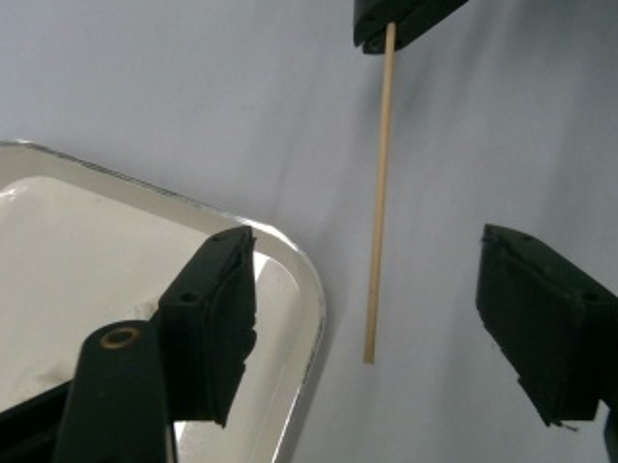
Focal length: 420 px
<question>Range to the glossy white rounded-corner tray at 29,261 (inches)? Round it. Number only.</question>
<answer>6</answer>
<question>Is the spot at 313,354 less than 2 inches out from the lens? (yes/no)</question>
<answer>No.</answer>
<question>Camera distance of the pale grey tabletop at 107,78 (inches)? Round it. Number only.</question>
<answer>7</answer>
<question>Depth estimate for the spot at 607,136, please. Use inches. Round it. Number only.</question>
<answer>6</answer>
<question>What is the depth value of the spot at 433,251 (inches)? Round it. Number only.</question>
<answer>6</answer>
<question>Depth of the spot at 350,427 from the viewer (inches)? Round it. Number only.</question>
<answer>6</answer>
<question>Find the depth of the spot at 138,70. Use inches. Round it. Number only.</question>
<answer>7</answer>
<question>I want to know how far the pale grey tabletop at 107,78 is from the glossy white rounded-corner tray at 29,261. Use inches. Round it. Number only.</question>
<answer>3</answer>
